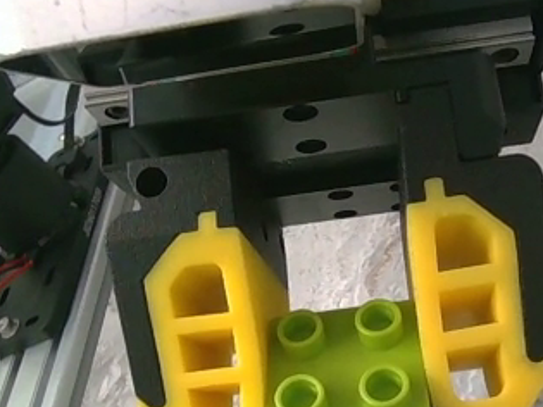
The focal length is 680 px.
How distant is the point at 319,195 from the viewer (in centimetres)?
17.1

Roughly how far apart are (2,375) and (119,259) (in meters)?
0.323

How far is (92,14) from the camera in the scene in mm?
74

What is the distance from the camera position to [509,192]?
121mm

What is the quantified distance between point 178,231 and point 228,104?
0.026 metres

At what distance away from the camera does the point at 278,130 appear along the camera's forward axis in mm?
140

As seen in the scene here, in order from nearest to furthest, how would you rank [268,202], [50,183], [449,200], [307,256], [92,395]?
[449,200] < [268,202] < [307,256] < [92,395] < [50,183]

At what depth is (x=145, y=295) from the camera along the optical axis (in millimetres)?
131

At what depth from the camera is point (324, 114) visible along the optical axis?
135 mm

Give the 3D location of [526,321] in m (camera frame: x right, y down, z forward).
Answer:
(0.048, 0.022, 0.120)

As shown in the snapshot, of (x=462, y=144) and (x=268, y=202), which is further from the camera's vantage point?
(x=268, y=202)

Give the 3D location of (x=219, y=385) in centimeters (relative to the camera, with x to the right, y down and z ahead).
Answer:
(-1.0, 3.5, 12.9)

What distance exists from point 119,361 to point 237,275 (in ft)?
0.813

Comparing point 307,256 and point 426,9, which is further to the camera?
point 307,256

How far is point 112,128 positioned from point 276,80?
4.6 cm

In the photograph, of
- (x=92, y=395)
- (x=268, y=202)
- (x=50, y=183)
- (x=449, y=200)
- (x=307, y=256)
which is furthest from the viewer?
(x=50, y=183)

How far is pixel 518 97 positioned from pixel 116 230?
3.52 inches

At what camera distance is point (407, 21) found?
13.2 centimetres

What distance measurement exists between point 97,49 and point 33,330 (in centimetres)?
36.0

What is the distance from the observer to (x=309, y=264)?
0.322 metres

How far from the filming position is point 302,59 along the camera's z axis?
0.435ft

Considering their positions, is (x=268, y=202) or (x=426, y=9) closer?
(x=426, y=9)

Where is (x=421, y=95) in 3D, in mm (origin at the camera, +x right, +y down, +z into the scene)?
(28, -20, 127)
